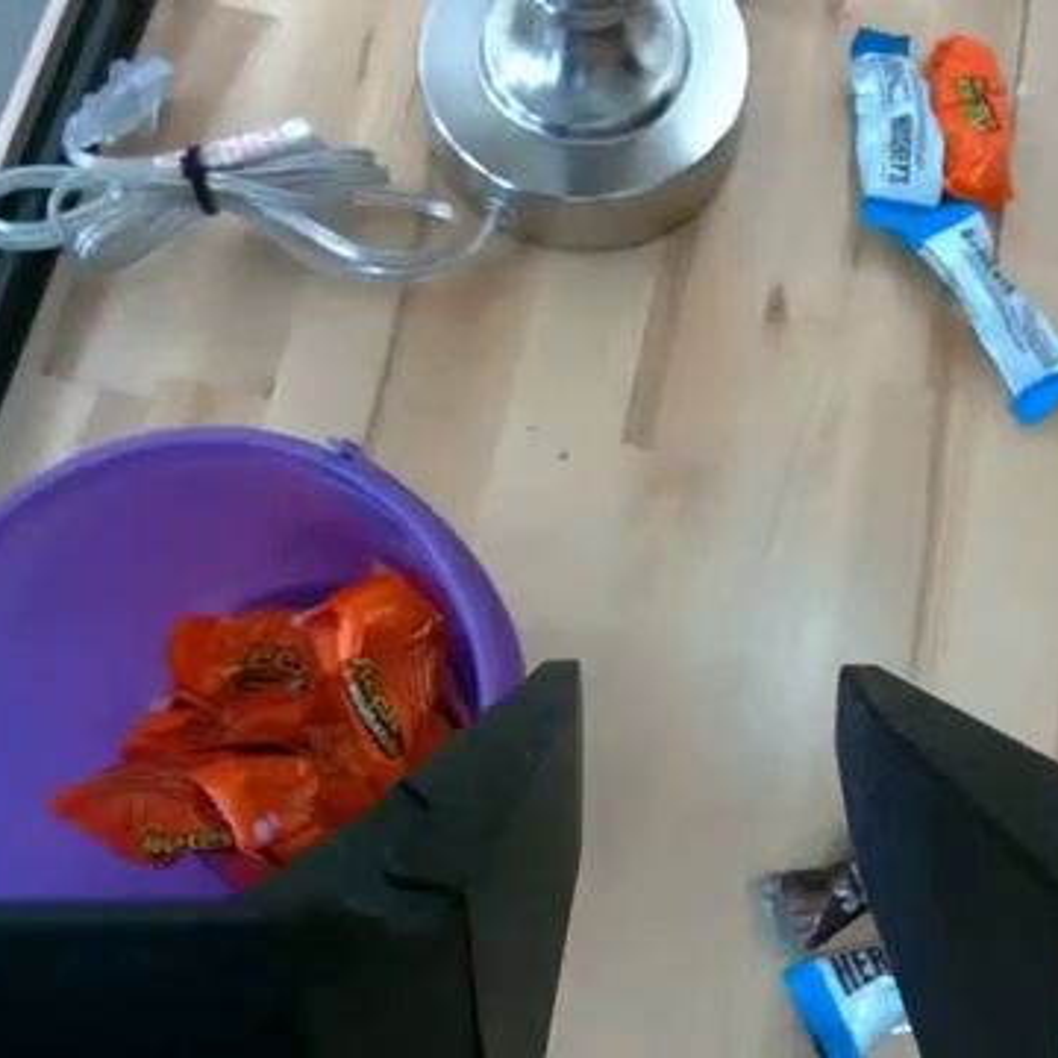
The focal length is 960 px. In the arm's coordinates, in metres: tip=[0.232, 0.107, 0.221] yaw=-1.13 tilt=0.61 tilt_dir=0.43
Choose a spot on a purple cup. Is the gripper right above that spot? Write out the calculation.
Purple cup: pixel (192, 518)
Going straight down, the gripper lands at: (659, 761)
Offset right in the picture ≈ -0.133 m
Offset up in the picture ≈ 0.065 m
Picture right, in the arm's axes = (cos(yaw), sin(yaw)) = (cos(-1.13), sin(-1.13)) = (0.427, -0.904)
Picture up, in the arm's axes = (-sin(yaw), cos(yaw)) = (0.904, 0.427)
Move = offset right * picture right + offset up * picture up = -0.133 * (0.427, -0.904) + 0.065 * (0.904, 0.427) = (0.002, 0.148) m
New position = tip + move = (0.232, 0.107) + (0.002, 0.148) = (0.234, 0.255) m
Length of the move = sqrt(0.002^2 + 0.148^2) = 0.148 m
Lined up (within 0.02 m)? 0.148 >= 0.02, so no
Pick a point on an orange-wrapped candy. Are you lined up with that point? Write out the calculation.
Orange-wrapped candy: pixel (310, 709)
Going straight down, the gripper lands at: (659, 761)
Offset right in the picture ≈ -0.110 m
Offset up in the picture ≈ 0.015 m
Picture right, in the arm's axes = (cos(yaw), sin(yaw)) = (cos(-1.13), sin(-1.13)) = (0.427, -0.904)
Picture up, in the arm's axes = (-sin(yaw), cos(yaw)) = (0.904, 0.427)
Move = offset right * picture right + offset up * picture up = -0.110 * (0.427, -0.904) + 0.015 * (0.904, 0.427) = (-0.033, 0.106) m
New position = tip + move = (0.232, 0.107) + (-0.033, 0.106) = (0.199, 0.213) m
Length of the move = sqrt((-0.033)^2 + 0.106^2) = 0.111 m
Lined up (within 0.02 m)? 0.111 >= 0.02, so no
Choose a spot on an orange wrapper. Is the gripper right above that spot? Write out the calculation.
Orange wrapper: pixel (962, 63)
Going straight down, the gripper lands at: (659, 761)
Offset right in the picture ≈ 0.126 m
Offset up in the picture ≈ 0.274 m
Picture right, in the arm's axes = (cos(yaw), sin(yaw)) = (cos(-1.13), sin(-1.13)) = (0.427, -0.904)
Picture up, in the arm's axes = (-sin(yaw), cos(yaw)) = (0.904, 0.427)
Move = offset right * picture right + offset up * picture up = 0.126 * (0.427, -0.904) + 0.274 * (0.904, 0.427) = (0.301, 0.003) m
New position = tip + move = (0.232, 0.107) + (0.301, 0.003) = (0.533, 0.110) m
Length of the move = sqrt(0.301^2 + 0.003^2) = 0.301 m
Lined up (within 0.02 m)? 0.301 >= 0.02, so no
